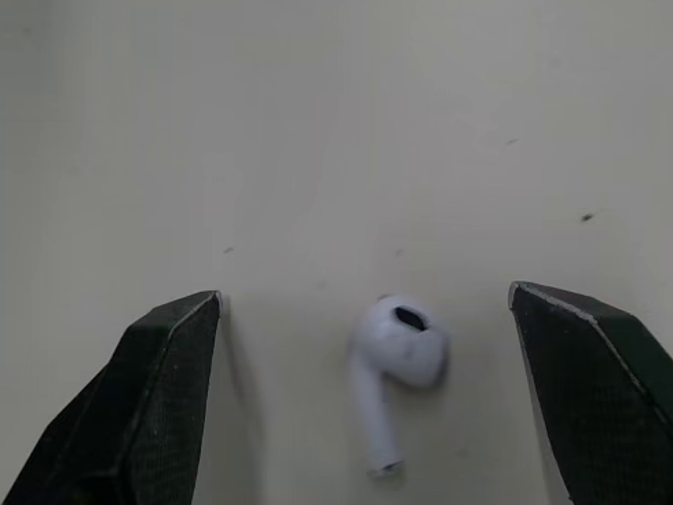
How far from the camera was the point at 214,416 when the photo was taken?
101 mm

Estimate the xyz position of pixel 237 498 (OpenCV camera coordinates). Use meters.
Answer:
(-0.018, 0.045, 0.098)

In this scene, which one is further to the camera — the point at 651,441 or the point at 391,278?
the point at 391,278

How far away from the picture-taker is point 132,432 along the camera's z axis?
6.3 cm

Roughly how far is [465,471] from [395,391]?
0.060 feet

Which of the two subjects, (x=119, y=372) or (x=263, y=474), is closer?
(x=119, y=372)

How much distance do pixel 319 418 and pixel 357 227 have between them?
0.04 m

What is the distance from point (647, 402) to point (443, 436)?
41 millimetres

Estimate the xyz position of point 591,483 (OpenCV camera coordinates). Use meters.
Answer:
(0.036, 0.033, 0.077)

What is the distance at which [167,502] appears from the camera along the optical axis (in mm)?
70

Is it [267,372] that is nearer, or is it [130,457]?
[130,457]

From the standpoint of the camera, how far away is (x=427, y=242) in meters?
0.11

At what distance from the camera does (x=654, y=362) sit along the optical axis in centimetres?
6.9

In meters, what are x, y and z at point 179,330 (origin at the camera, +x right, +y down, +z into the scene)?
(-0.024, 0.012, 0.080)

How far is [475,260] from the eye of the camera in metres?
0.11

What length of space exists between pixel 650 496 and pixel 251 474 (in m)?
0.06

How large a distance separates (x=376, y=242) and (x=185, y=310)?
39mm

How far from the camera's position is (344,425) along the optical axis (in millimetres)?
99

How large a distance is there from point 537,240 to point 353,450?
5.4 cm

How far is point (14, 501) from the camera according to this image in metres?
0.06

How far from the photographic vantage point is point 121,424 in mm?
63
